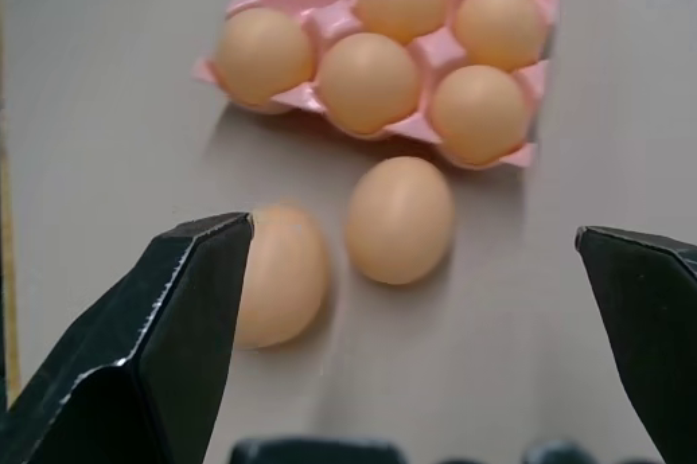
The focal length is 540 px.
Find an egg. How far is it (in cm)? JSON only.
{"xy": [401, 206], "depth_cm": 17.9}
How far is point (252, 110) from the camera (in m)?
0.236
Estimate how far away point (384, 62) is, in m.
0.202
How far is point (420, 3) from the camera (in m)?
0.223
